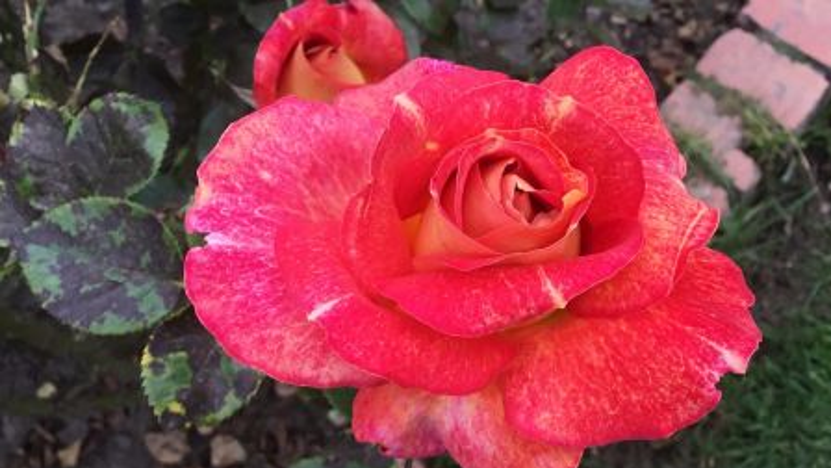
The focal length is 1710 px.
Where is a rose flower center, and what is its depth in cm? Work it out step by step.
Position in the image: (501, 205)
Opposite edges: (410, 233), (587, 179)
Size in pixels = sqrt((587 - 410)^2 + (233 - 179)^2) = 185 px
Real size ≈ 3.7 cm
Distance from the camera = focal length * real size / size in pixels = 1710 * 3.7 / 185 = 34.2 cm
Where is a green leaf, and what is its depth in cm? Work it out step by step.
Position in the image: (102, 266)
Opposite edges: (17, 240), (182, 288)
Size in pixels = sqrt((182 - 17)^2 + (288 - 240)^2) = 172 px
Real size ≈ 4.4 cm
Distance from the camera = focal length * real size / size in pixels = 1710 * 4.4 / 172 = 43.7 cm
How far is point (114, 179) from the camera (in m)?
0.458
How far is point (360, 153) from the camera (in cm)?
37.7
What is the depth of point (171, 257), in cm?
44.1
